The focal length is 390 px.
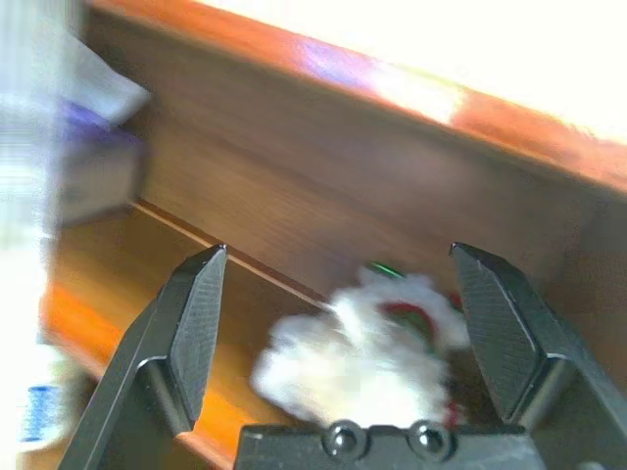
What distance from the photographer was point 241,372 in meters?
0.227

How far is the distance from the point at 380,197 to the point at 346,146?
48 millimetres

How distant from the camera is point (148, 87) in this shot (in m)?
0.372

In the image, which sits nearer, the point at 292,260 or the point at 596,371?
the point at 596,371

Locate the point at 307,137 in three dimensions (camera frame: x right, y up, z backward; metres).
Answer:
(-0.002, 0.080, -0.316)

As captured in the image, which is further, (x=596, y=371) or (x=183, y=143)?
(x=183, y=143)

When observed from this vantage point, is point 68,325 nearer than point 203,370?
No

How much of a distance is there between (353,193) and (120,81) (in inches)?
9.13

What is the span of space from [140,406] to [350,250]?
26.5 centimetres

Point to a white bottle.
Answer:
(34,416)

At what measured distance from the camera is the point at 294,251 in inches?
13.77

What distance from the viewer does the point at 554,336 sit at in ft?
0.237

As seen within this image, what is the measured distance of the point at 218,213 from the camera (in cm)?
37.6

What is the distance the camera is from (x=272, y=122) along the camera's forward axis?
12.83 inches

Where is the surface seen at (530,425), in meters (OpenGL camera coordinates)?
(0.044, -0.038, -0.077)

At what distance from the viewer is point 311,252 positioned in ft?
1.122

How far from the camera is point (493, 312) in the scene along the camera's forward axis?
88mm
